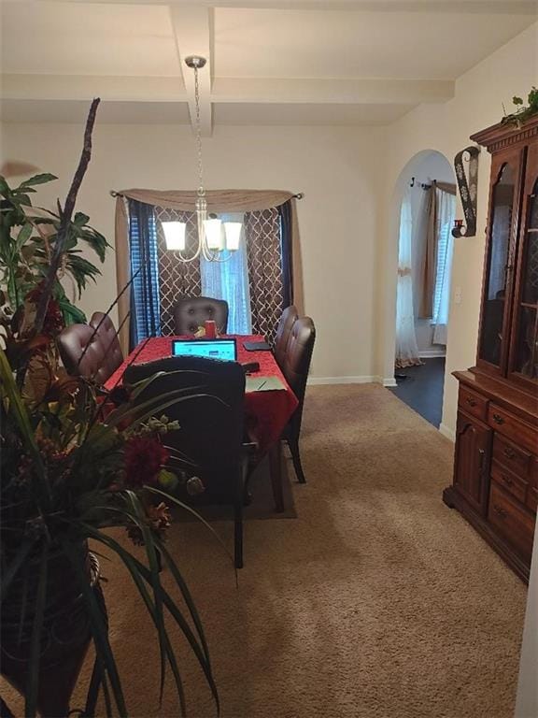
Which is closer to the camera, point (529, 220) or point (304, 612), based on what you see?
point (304, 612)

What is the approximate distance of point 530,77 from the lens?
9.25ft

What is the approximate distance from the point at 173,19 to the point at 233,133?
2550 mm

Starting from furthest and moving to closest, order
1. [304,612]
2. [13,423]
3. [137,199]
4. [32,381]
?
[137,199] > [304,612] > [32,381] > [13,423]

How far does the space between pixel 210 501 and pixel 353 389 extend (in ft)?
10.5

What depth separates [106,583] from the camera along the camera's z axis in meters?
2.19

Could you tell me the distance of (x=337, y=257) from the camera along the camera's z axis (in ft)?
17.5

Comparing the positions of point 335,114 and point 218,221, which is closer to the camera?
point 218,221

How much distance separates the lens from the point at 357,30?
2.89 meters

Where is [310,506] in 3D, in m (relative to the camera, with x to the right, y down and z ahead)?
(0.24, 0.85, 2.87)

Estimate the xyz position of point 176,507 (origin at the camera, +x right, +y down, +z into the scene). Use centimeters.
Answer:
(-50, 80, 268)

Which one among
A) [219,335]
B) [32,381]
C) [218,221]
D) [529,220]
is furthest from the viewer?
[219,335]

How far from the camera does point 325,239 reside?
5.28 m

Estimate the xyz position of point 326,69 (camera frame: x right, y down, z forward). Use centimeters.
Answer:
(41, -207, 356)

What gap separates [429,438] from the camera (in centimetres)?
387

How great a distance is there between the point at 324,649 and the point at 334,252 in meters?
4.17

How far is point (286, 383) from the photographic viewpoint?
2750 mm

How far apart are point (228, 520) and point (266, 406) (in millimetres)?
682

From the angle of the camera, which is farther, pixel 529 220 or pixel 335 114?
pixel 335 114

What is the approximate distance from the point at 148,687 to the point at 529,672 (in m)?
1.19

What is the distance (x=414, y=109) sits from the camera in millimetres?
4398

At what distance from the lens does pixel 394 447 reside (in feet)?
12.2

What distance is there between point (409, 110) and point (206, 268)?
2424mm
